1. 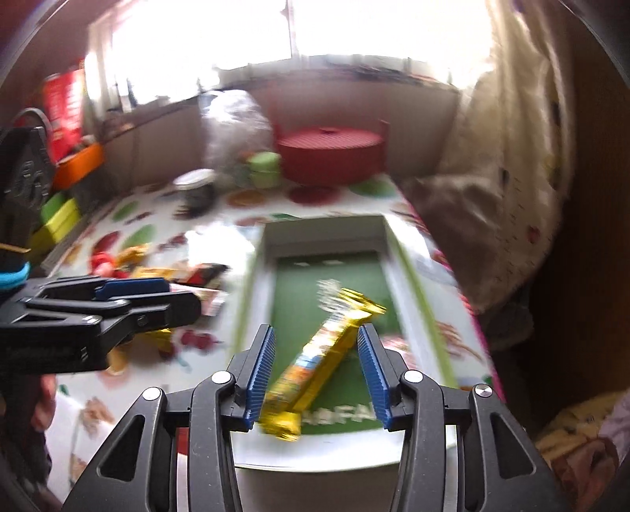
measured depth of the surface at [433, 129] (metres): 0.541
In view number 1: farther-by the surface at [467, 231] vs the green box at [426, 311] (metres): 0.302
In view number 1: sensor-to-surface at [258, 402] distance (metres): 0.076
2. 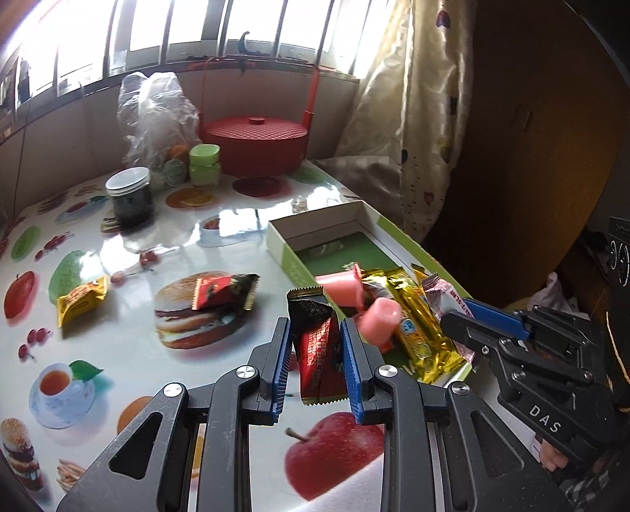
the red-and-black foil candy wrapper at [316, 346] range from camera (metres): 0.105
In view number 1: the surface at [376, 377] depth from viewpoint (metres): 0.081
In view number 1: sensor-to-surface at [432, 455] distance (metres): 0.042
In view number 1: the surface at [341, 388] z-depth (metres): 0.164
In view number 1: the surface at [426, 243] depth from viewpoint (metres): 0.284
